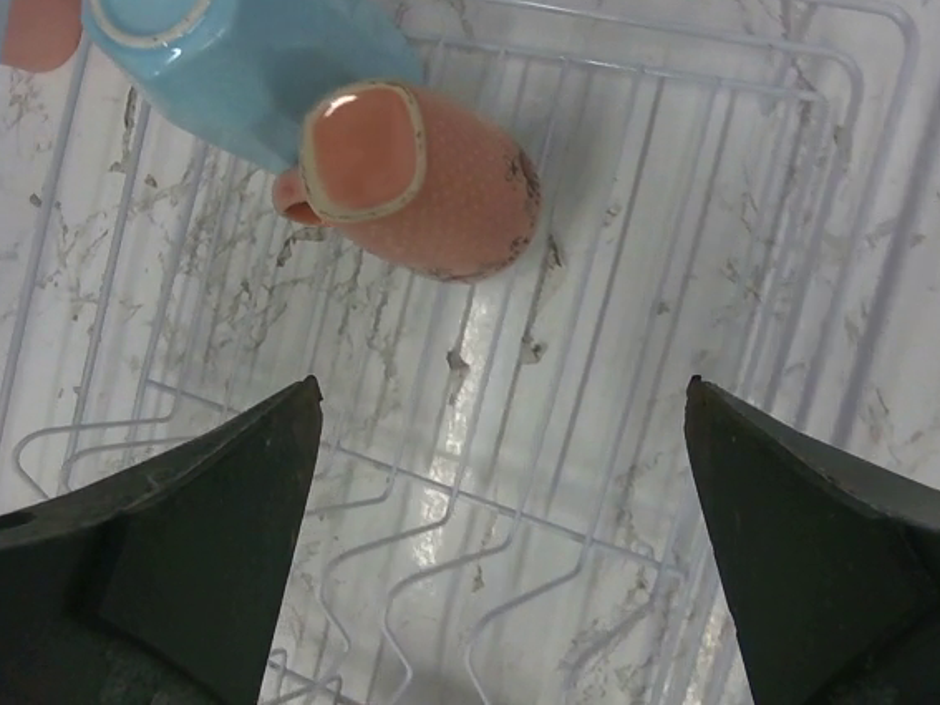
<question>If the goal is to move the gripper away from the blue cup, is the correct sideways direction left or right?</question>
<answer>right</answer>
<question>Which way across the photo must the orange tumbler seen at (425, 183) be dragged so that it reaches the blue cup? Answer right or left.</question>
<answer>left</answer>
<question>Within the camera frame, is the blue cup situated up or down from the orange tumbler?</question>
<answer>up</answer>
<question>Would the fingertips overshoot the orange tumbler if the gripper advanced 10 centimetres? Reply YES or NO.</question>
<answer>YES</answer>
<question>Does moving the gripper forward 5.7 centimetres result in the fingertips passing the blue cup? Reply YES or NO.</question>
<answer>NO</answer>
